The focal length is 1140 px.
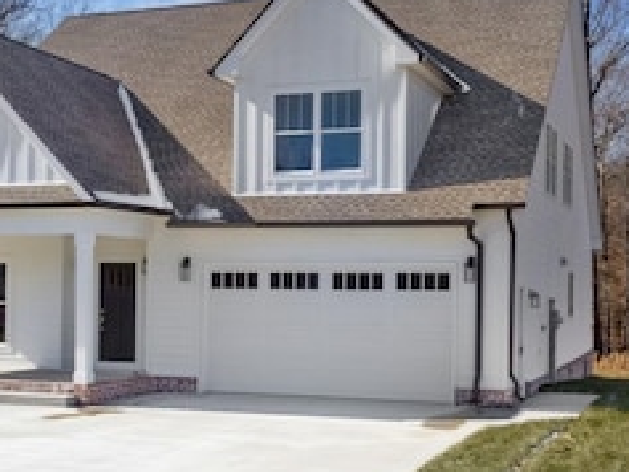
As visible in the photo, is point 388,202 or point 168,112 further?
point 168,112

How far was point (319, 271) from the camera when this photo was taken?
57.1 ft

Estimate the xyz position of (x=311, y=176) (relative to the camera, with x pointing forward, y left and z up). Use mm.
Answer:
(17793, 68, 927)

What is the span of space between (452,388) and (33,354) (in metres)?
7.20

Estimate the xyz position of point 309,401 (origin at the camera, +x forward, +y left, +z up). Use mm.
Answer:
(16956, 105, -2449)

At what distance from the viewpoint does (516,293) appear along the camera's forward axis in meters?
17.0

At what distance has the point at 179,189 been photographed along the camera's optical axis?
60.0ft

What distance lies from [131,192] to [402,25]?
6.30m

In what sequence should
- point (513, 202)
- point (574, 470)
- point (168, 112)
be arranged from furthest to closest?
point (168, 112), point (513, 202), point (574, 470)

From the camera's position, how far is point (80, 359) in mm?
15955

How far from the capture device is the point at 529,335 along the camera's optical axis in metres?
18.6

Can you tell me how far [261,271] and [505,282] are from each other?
3.65m

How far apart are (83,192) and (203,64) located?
626cm

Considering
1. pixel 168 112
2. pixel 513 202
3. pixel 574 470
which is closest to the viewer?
pixel 574 470

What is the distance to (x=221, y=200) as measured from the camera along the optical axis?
1801 centimetres

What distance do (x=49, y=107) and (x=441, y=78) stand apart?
245 inches

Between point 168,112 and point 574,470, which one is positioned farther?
point 168,112

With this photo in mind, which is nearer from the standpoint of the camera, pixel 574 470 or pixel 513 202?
pixel 574 470

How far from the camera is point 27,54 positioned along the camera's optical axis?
18839mm

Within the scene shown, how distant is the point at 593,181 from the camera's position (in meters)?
25.4

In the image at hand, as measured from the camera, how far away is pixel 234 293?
17797 mm

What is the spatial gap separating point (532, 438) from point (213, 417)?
4186 millimetres

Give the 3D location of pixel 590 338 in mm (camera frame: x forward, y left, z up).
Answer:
(26613, -6092, -2289)
